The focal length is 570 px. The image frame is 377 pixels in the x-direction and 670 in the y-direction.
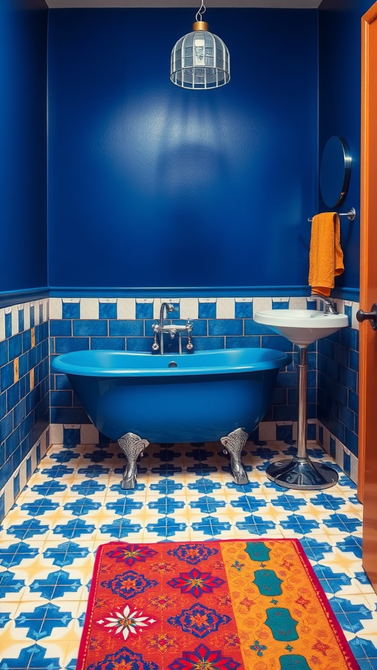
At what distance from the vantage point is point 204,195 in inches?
149

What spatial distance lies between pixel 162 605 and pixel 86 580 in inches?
13.3

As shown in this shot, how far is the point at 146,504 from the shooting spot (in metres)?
2.89

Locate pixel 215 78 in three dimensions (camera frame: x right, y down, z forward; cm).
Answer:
(15, -149, 332)

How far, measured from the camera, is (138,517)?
2736mm

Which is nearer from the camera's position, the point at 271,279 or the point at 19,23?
the point at 19,23

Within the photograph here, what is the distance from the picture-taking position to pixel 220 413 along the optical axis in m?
3.15

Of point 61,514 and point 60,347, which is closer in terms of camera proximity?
point 61,514

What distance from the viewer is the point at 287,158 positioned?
12.5 ft

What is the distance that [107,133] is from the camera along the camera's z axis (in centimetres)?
376

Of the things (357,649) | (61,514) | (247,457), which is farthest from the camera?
(247,457)

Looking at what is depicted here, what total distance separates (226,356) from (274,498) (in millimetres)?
1031

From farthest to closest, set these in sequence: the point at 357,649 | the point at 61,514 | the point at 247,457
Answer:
the point at 247,457 → the point at 61,514 → the point at 357,649

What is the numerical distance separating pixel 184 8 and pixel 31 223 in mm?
1765

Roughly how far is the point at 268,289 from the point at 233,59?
153cm

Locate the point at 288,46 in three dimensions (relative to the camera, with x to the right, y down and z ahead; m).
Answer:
(0.67, -1.92, 3.78)

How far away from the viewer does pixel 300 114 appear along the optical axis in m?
3.81

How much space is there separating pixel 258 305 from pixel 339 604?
2176 mm

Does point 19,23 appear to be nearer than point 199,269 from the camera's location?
Yes

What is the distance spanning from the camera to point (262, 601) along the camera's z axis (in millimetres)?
2035

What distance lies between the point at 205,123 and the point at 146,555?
2.72m

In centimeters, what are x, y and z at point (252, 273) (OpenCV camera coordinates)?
(44, -42, 385)

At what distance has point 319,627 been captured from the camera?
1873 mm
